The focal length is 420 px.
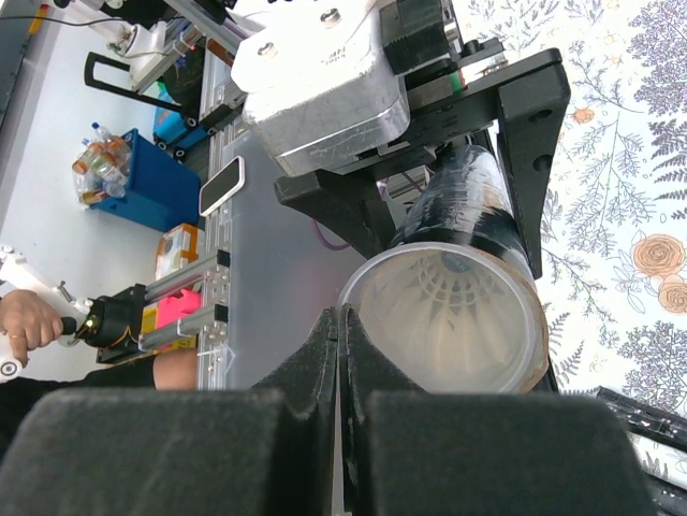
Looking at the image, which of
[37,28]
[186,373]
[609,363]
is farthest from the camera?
[37,28]

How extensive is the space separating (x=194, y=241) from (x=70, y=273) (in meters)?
0.60

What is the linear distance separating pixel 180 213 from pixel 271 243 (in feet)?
5.71

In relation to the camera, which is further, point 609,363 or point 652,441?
point 609,363

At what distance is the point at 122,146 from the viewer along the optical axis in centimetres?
213.2

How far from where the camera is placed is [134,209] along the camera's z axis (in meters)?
2.19

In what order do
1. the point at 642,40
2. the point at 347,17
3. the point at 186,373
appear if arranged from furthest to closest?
the point at 186,373 → the point at 642,40 → the point at 347,17

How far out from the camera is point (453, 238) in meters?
0.17

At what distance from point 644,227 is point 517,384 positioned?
0.33m

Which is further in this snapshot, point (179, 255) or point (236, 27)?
point (179, 255)

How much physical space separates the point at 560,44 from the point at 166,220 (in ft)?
7.28

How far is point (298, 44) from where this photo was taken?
4.36 inches

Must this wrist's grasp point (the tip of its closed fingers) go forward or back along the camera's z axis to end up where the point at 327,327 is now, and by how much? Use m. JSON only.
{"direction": "back", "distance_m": 0.028}

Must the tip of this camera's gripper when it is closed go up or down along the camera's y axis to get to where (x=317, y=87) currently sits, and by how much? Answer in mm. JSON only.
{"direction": "up", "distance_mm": 62}

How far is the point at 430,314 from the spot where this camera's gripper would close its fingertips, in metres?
0.05

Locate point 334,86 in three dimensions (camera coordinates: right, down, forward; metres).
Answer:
(-0.002, -0.043, 0.102)

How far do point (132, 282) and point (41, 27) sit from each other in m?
1.41

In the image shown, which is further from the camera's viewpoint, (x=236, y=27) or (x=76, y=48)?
(x=76, y=48)

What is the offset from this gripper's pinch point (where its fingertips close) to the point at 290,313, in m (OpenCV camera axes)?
(-0.082, 0.060, 0.509)

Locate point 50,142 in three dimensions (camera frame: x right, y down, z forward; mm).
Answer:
(-1466, -601, 2086)

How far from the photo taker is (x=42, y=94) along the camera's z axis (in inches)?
83.09

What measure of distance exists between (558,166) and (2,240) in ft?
7.26

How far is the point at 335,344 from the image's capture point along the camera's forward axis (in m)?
0.11

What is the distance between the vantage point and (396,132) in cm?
11.5

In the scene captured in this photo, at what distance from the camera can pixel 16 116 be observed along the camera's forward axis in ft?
6.55

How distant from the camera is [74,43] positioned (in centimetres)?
230.7

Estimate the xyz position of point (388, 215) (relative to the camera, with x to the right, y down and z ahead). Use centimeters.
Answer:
(2.6, -2.7, 24.4)
